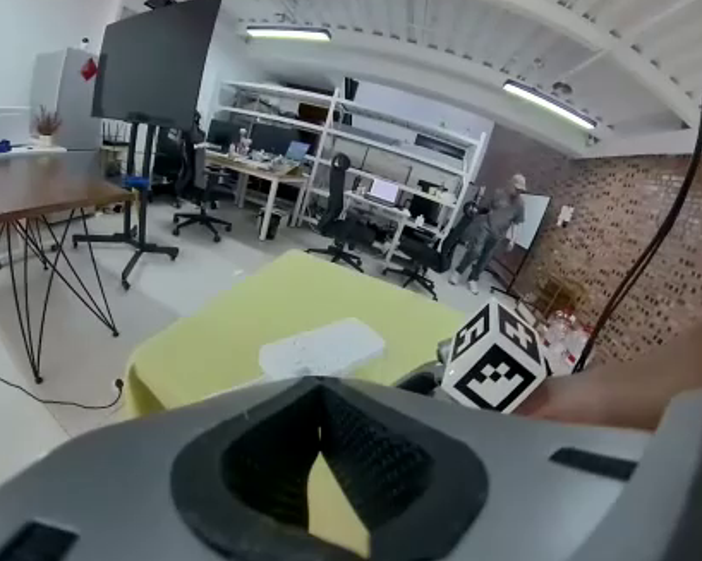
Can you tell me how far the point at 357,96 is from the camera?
15.827ft

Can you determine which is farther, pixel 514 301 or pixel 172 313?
pixel 514 301

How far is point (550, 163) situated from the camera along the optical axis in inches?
153.35

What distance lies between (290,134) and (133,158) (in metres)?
1.967

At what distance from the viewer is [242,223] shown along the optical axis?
289.8 cm

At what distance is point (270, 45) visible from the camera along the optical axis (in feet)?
10.041

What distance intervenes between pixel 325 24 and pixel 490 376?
423.3 centimetres

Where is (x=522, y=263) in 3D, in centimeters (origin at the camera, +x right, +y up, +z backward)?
(274.7, 23.0, -384.1)

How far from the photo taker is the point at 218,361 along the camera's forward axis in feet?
1.058

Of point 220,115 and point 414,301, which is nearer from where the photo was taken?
point 414,301

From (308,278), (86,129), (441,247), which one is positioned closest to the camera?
(308,278)

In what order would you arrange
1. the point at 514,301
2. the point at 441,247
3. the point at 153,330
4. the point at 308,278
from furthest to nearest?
the point at 514,301, the point at 441,247, the point at 153,330, the point at 308,278

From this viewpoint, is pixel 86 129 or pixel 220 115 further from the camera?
pixel 220 115

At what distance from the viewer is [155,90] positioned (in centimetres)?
92.7

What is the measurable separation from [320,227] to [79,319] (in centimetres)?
202.8

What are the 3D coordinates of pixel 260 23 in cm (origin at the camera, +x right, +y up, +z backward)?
(-122.0, 378.6, -259.7)

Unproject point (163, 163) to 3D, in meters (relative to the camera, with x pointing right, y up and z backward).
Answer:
(-2.300, 1.436, -2.515)

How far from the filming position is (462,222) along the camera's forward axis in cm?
266.4

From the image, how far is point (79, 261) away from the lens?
121.1cm

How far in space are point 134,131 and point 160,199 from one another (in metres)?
1.823

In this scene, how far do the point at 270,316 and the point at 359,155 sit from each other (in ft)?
15.257

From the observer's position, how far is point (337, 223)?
97.30 inches

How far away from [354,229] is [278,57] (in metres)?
3.276
